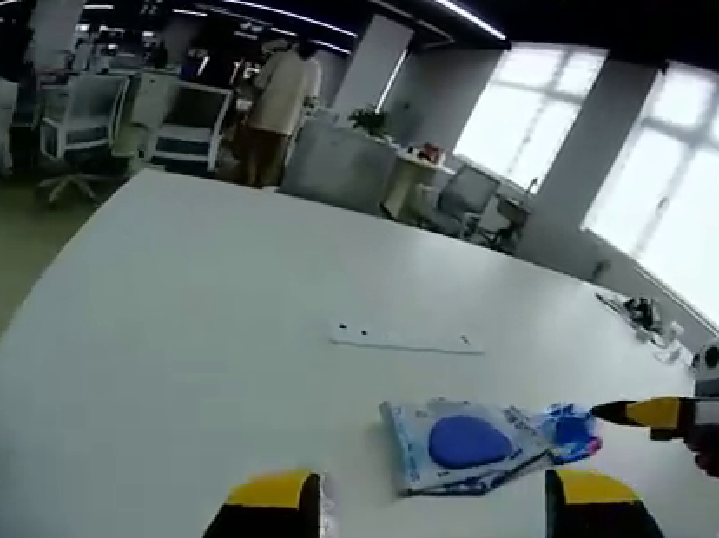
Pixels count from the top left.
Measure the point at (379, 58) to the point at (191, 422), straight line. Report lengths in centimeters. Roughly 605.0cm in a straight line.
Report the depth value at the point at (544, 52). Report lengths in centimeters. It's roughly 331.3cm from the lens.
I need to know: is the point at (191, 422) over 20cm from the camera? yes
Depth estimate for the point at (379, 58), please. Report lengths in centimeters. I'd estimate 520.3cm.
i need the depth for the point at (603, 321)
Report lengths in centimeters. Looks like 105.5cm.
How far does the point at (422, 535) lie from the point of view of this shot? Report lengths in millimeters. Approximately 265mm.
